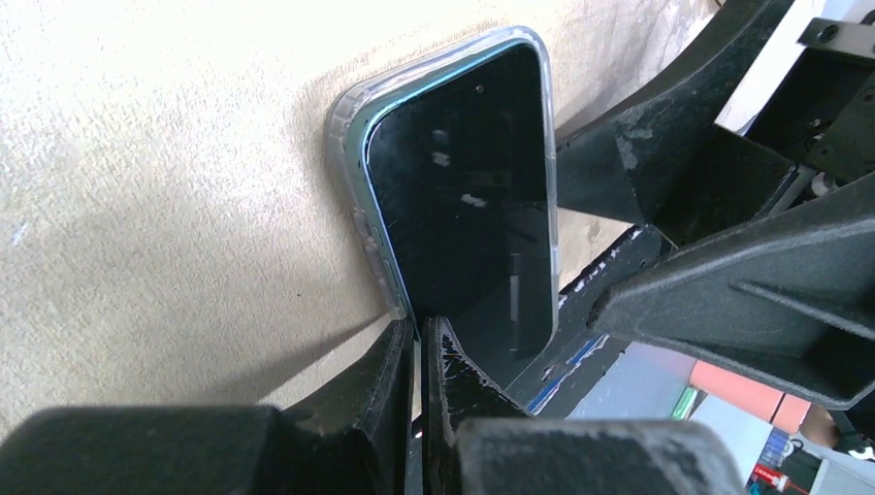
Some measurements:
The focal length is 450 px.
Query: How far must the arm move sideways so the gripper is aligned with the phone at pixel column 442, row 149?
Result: Right by 0.7 centimeters.
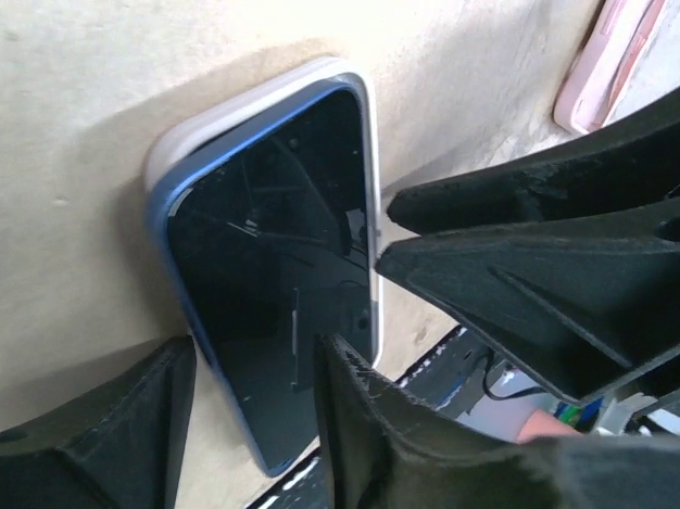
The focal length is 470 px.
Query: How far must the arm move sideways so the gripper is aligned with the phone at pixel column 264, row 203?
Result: Right by 0.4 centimeters.
